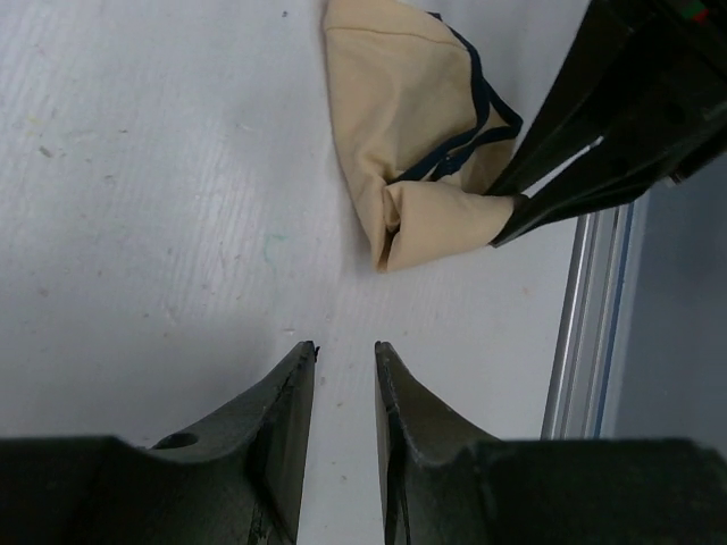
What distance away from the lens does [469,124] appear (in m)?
0.240

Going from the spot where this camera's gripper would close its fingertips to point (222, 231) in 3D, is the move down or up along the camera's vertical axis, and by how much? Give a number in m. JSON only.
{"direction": "up", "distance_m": 0.042}

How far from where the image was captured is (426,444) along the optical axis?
69mm

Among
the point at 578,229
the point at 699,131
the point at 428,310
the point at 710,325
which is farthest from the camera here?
the point at 710,325

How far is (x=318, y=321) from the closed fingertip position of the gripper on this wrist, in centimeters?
5.2

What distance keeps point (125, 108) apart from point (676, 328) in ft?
1.581

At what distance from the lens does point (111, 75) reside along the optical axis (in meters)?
0.148

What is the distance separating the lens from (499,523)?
0.105 feet

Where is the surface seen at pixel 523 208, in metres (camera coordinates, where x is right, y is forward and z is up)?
(0.075, 0.218, 0.033)

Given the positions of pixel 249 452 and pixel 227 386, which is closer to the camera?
pixel 249 452

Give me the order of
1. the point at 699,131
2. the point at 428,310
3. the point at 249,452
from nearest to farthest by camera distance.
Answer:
the point at 249,452, the point at 699,131, the point at 428,310

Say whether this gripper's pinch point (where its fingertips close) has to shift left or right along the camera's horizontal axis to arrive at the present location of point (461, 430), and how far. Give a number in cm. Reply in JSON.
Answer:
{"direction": "right", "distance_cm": 2.4}

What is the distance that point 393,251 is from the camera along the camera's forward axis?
0.194 meters

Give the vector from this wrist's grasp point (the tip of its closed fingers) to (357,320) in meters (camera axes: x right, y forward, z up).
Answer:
(0.002, 0.062, 0.003)

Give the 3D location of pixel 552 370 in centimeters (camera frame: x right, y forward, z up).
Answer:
(13.0, 31.5, -6.7)

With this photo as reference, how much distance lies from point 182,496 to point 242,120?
157mm

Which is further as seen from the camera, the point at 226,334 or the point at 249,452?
the point at 226,334

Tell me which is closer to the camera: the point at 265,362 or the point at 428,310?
the point at 265,362

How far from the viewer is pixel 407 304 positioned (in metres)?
0.229

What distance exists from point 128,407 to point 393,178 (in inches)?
5.54

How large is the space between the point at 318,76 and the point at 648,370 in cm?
37.6

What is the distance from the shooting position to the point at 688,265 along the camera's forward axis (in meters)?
0.443

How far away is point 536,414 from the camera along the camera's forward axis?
30.1cm

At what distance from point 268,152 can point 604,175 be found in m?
0.140

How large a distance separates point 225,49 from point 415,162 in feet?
0.319

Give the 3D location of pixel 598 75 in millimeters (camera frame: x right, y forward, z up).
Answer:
(87, 167, 76)

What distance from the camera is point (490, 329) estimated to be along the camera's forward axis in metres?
0.269
